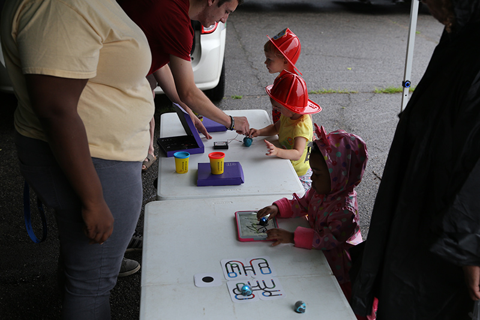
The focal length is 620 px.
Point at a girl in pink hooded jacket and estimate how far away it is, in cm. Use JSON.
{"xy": [327, 203], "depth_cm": 220.6}
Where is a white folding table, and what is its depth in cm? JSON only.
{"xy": [215, 242], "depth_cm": 207.9}
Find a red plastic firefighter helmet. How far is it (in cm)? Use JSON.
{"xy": [292, 93], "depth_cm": 274.0}
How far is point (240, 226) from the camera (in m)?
2.141
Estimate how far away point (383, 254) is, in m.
1.881
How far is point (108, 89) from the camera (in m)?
1.791
